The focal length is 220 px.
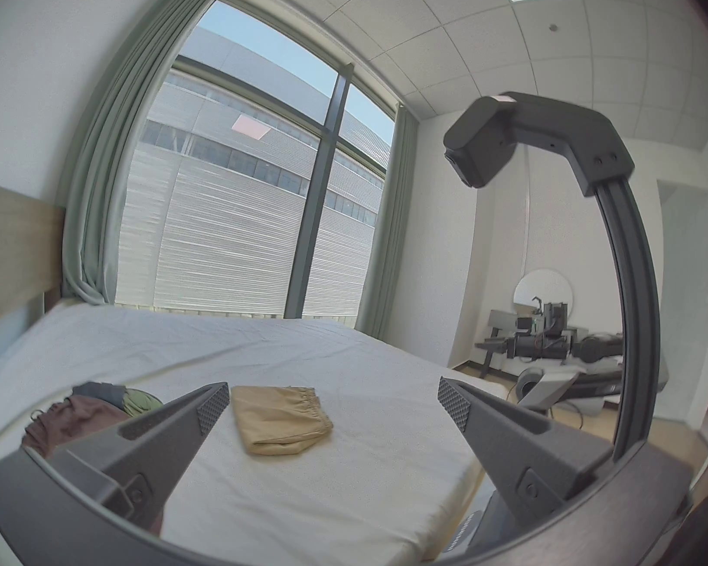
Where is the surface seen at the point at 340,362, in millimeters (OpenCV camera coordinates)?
(-63, 392, 1075)

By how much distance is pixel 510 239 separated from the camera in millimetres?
2412

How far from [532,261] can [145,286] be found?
140.14 inches

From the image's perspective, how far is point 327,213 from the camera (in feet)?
6.36

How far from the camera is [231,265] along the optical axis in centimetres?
144.9

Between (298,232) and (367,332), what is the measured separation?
1190 millimetres

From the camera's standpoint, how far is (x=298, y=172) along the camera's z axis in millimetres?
1717

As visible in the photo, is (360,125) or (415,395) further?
(360,125)

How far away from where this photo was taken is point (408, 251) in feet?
8.02

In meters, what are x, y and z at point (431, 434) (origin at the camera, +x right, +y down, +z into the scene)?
(0.251, 0.473, 0.617)

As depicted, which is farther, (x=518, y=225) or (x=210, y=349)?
(x=518, y=225)

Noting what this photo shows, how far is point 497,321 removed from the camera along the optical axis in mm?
2126

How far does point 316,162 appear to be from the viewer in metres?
1.80

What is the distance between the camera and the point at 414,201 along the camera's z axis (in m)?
2.45

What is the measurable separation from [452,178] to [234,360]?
8.244 ft

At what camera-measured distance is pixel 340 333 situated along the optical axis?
5.317 feet

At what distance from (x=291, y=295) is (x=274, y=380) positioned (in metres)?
1.14

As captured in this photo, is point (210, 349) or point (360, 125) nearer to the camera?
point (210, 349)

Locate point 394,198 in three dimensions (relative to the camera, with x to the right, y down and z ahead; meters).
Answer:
(0.439, -0.887, 2.283)

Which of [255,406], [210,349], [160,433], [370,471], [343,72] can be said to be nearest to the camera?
[160,433]

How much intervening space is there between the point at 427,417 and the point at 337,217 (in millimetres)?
1756

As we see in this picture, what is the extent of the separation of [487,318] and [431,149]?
210.2 centimetres

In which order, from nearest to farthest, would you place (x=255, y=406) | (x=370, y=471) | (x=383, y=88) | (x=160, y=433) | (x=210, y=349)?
(x=160, y=433), (x=370, y=471), (x=255, y=406), (x=210, y=349), (x=383, y=88)
